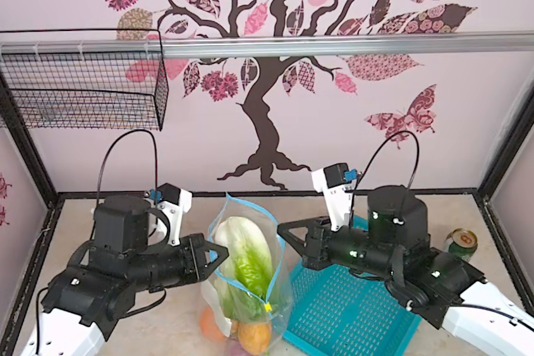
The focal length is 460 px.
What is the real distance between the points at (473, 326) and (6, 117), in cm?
103.6
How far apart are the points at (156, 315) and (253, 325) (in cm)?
27.7
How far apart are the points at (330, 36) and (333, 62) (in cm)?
7.1
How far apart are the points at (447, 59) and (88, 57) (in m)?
0.760
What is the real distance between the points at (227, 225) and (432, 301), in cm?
36.3
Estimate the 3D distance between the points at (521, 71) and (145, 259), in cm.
95.1
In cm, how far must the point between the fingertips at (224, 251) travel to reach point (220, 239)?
4.6
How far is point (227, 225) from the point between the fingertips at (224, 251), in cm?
6.7
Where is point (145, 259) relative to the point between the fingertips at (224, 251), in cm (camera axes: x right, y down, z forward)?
-9.7, 0.6, -12.6
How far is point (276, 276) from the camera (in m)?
0.695
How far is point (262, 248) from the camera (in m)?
0.766
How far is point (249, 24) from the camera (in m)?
0.928
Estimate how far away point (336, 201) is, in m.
0.645
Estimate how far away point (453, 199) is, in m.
1.219
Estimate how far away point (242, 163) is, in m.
1.216
